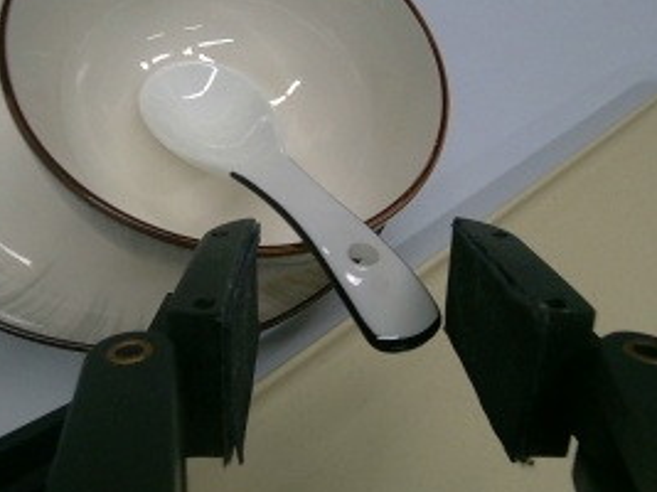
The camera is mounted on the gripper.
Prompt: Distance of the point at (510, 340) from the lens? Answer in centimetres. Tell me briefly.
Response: Somewhere near 8.1 cm.

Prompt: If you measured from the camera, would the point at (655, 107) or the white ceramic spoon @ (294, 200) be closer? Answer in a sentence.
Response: It's the white ceramic spoon @ (294, 200).

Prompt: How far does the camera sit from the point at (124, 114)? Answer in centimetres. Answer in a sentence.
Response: It's about 17.4 cm away.

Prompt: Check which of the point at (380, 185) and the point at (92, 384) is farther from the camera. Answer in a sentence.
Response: The point at (380, 185) sits farther back.

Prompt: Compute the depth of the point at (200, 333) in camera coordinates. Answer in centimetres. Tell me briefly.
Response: Roughly 7.0 cm.

